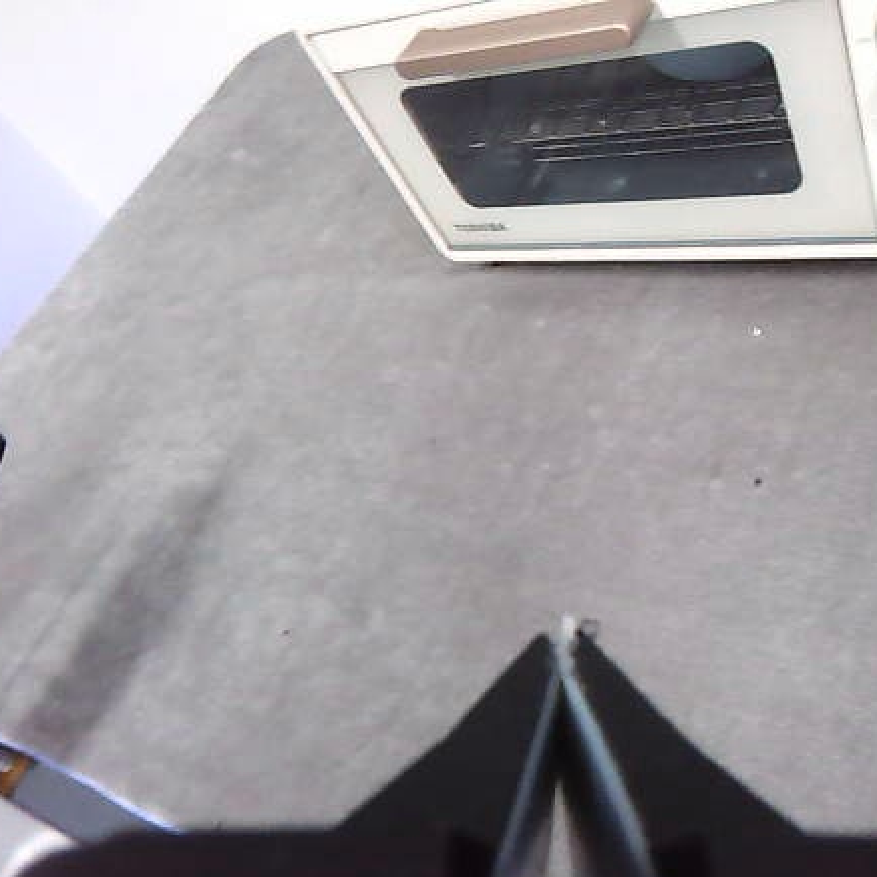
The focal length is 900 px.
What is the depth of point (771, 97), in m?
0.427
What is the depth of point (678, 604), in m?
0.444
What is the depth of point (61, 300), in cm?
88.6
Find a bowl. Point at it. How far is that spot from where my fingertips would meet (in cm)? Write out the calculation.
Where the fingertips would meet: at (564, 654), depth ≈ 13.4 cm
Bowl: at (705, 63), depth ≈ 42.7 cm
Ahead = object depth - fingertip depth = 42.7 - 13.4 = 29.3 cm
Right of the fingertips ≈ 6.6 cm
Down from the fingertips ≈ -22.1 cm
Total distance = sqrt(ahead^2 + right^2 + down^2) = sqrt(29.3^2 + 6.6^2 + (-22.1)^2) = 37.3 cm
